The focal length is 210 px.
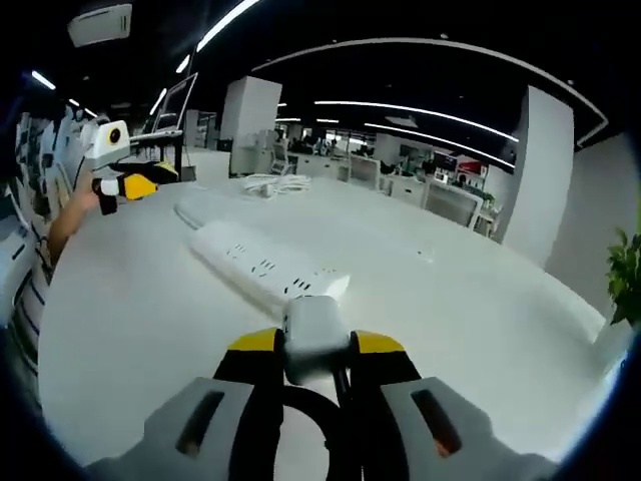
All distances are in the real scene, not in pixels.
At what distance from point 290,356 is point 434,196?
1569 mm

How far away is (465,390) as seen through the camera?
0.130 metres

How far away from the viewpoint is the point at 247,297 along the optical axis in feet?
0.705

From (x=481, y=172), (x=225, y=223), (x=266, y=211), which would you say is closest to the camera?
(x=225, y=223)

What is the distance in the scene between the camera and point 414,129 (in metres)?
4.428

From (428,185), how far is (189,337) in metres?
1.564

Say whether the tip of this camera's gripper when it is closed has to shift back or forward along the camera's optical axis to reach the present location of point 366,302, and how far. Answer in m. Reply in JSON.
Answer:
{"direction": "forward", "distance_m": 0.117}

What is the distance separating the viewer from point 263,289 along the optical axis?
0.199 meters

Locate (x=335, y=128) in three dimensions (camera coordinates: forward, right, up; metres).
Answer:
(5.034, 0.429, 2.933)

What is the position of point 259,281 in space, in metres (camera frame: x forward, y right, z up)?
(0.205, -0.059, -0.042)

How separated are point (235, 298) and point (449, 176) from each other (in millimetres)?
5250

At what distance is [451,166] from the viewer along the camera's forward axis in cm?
417.3

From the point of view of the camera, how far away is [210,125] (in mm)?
4379

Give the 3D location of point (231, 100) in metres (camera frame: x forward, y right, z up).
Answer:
(3.983, -2.096, 3.359)

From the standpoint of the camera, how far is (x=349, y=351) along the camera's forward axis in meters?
0.096

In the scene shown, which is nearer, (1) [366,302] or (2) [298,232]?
(1) [366,302]

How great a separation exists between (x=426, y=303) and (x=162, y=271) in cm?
35.1

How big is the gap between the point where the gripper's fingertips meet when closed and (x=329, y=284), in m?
0.081

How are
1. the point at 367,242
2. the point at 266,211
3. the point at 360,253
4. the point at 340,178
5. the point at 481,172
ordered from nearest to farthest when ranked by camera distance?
the point at 360,253 → the point at 367,242 → the point at 266,211 → the point at 340,178 → the point at 481,172

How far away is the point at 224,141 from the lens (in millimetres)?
4256

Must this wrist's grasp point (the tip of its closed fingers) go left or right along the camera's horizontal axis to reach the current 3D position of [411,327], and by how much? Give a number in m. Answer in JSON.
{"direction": "right", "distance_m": 0.095}

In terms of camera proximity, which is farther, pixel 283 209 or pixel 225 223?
pixel 283 209

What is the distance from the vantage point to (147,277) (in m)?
0.192

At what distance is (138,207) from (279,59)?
4306mm

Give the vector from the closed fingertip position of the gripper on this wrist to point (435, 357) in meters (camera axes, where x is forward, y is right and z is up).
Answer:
(0.045, 0.111, -0.068)

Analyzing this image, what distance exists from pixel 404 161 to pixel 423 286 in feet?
17.090

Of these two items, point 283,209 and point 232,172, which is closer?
point 283,209
